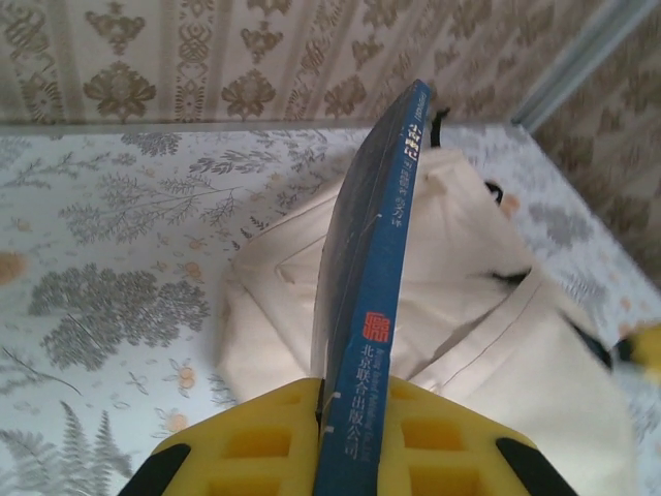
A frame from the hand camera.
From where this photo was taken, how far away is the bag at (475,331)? About 0.359 m
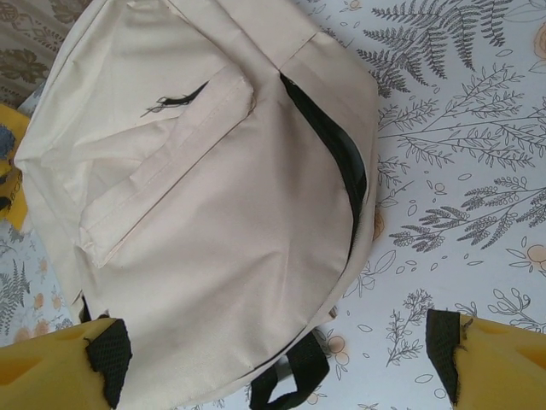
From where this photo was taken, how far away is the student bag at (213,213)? About 0.266 m
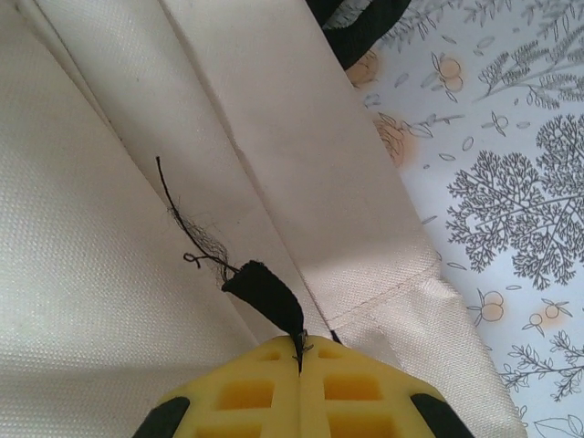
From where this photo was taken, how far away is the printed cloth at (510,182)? About 0.176 m
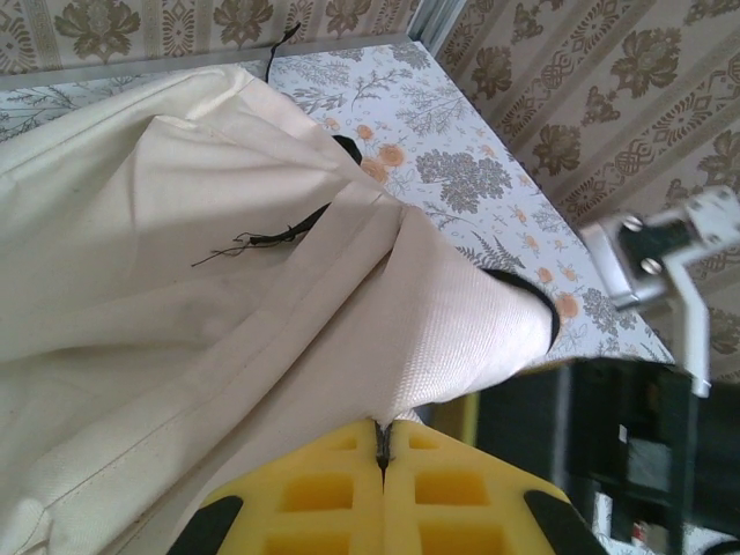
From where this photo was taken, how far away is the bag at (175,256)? About 0.327 m
